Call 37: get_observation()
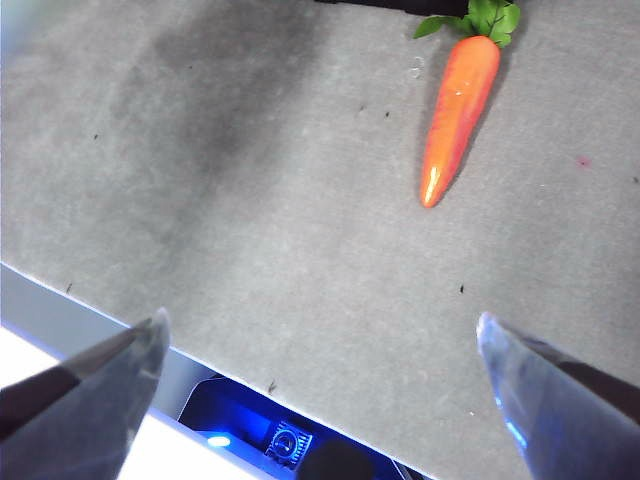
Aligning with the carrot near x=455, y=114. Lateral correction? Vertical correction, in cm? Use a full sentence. The lateral and vertical move bringing the gripper in line with the carrot near x=455, y=114 is 9.8 centimeters to the right and 3.6 centimeters up.
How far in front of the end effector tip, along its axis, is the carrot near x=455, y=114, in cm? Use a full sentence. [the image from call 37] The forward offset of the carrot near x=455, y=114 from the gripper's fingertips along the approach axis is 24.0 centimeters.
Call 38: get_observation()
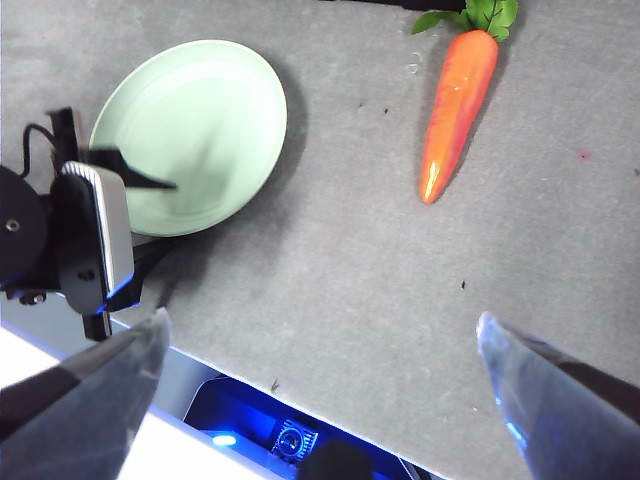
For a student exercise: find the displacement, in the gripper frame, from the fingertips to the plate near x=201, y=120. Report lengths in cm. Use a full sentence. Measured from the fingertips in the gripper frame, the plate near x=201, y=120 lies 12.1 centimeters to the left, 2.1 centimeters up and 33.3 centimeters forward.
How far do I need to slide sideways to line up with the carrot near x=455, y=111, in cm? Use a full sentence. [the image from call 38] Laterally, the carrot near x=455, y=111 lies away from the gripper tips by 9.7 centimeters to the right.
